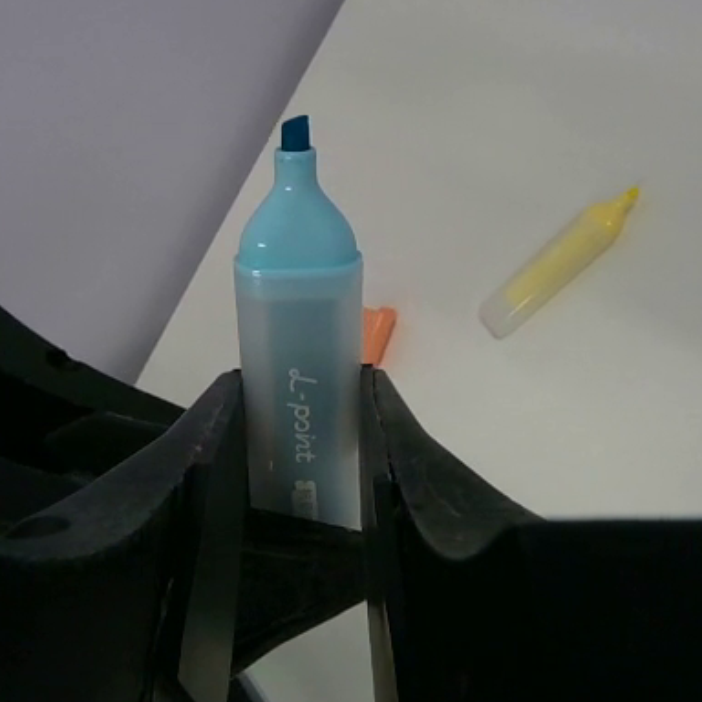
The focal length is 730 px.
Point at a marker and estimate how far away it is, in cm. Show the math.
Location: (556, 264)
Edge pixels: (484, 326), (638, 191)
Apparent size = √((638 - 484)² + (326 - 191)²) = 205 px
Physical size ≈ 10.6 cm
Distance = focal length × physical size / apparent size = 730 × 10.6 / 205 = 37.7 cm
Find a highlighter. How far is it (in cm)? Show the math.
Location: (297, 346)
Edge pixels: (297, 117), (297, 516)
Apparent size = 516 - 117 = 399 px
Physical size ≈ 7.8 cm
Distance = focal length × physical size / apparent size = 730 × 7.8 / 399 = 14.3 cm
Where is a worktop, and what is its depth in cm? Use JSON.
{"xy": [693, 72], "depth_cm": 36.8}
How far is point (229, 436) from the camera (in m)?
0.113
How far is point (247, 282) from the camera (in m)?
0.132
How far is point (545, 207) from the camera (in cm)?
40.2
